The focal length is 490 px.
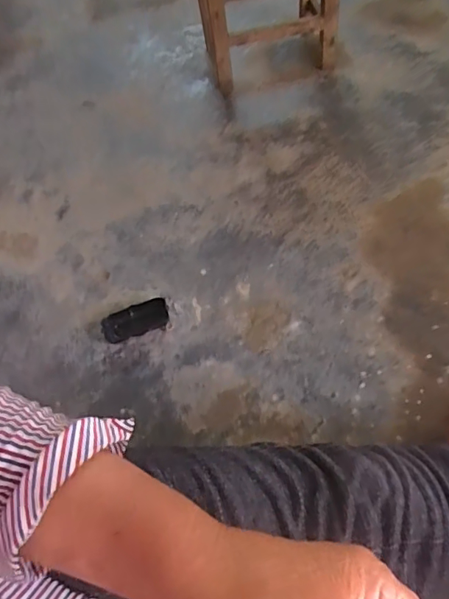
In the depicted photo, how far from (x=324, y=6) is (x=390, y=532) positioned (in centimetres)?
96.2

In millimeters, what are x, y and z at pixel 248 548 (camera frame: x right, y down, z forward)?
(12, 119, 237)

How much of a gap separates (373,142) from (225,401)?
61.1 centimetres

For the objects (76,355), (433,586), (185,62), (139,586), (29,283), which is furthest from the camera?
(185,62)

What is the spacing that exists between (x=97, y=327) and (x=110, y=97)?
2.014 ft

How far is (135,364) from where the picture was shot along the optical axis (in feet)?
2.64

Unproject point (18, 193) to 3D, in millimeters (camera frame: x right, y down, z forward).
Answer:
(-429, -224, 1062)

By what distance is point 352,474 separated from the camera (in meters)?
0.37

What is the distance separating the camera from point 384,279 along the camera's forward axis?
81.9cm

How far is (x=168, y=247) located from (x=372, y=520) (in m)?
0.67

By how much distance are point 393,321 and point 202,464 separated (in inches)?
19.86

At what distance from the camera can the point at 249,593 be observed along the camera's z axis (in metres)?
0.22

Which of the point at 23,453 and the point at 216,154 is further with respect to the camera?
the point at 216,154

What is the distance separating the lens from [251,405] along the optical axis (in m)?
0.74

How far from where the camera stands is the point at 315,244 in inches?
34.79

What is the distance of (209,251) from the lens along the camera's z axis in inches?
35.16

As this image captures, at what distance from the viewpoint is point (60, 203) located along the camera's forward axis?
100.0 centimetres

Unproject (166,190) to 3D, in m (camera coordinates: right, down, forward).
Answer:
(-0.111, -0.214, 0.960)

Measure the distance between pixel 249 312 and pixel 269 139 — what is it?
15.81 inches

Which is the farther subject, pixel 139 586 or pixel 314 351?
pixel 314 351

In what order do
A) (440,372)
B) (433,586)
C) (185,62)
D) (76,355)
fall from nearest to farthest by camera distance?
1. (433,586)
2. (440,372)
3. (76,355)
4. (185,62)

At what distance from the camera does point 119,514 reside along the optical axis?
0.812ft
